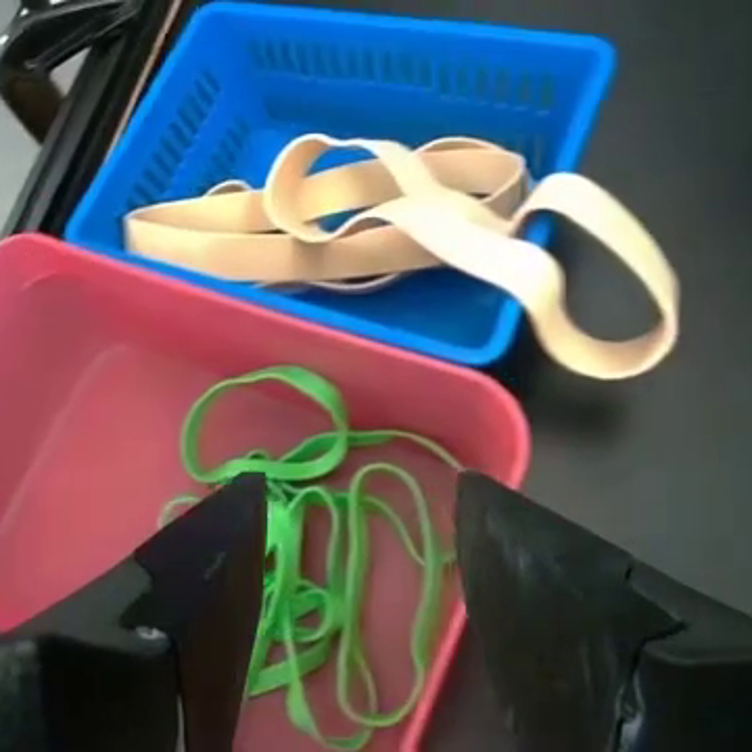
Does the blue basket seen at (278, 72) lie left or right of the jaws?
left
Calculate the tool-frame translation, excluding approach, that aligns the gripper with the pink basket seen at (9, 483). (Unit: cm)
left 12.3 and down 6.8
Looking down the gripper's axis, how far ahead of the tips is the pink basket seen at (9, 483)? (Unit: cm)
13.1
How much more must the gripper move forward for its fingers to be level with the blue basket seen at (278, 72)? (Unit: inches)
7.6
